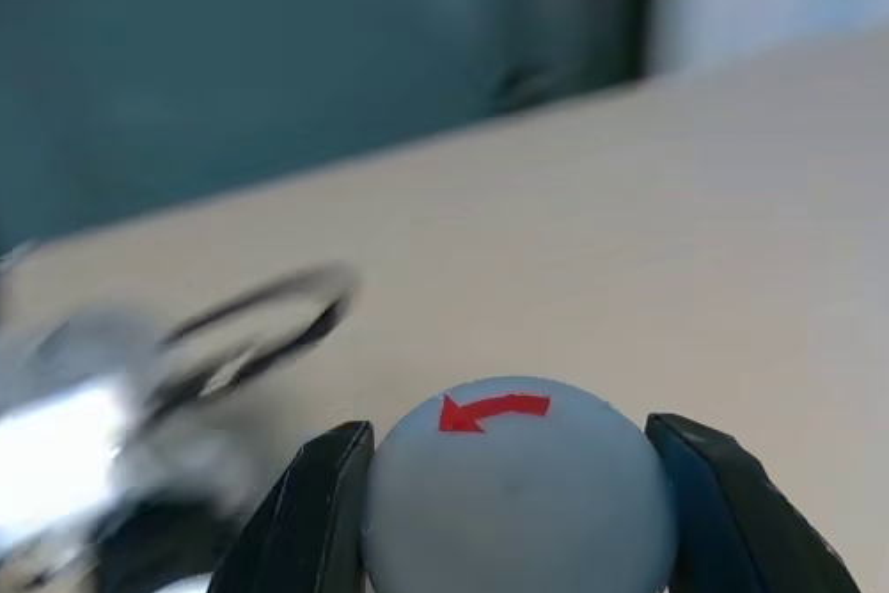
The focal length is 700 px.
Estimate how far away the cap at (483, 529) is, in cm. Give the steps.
Physical span ~ 4.7 cm
Edges: (362, 529), (675, 529)
Span in the image = 675 - 362 = 313 px
Distance from the camera = focal length * physical span / span in the image = 700 * 4.7 / 313 = 10.5 cm
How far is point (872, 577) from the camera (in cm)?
32.1
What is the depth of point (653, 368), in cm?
44.0
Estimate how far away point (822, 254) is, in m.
0.516
